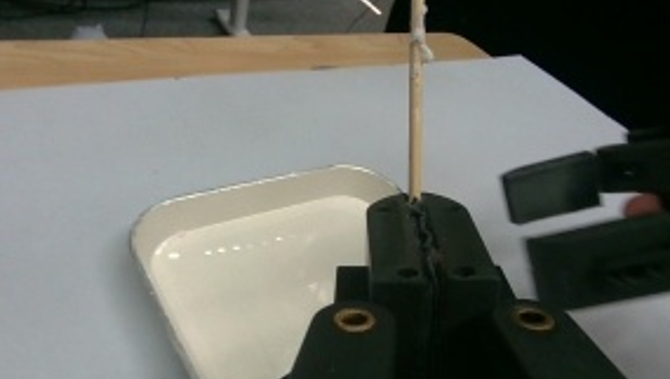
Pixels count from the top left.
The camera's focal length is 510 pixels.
closer to camera: point (22,31) or point (8,295)?
Answer: point (8,295)
Estimate the real-world distance between point (8,295) and point (447,328).
Answer: approximately 8.0 inches
which is deeper point (447,328) or point (271,12)
Answer: point (271,12)
Say the depth of point (403,116).
Answer: approximately 16.0 inches
Find the depth of point (344,41).
Answer: approximately 21.1 inches
Please tell me the depth of point (3,264) as seen from the camera.
Answer: approximately 8.8 inches
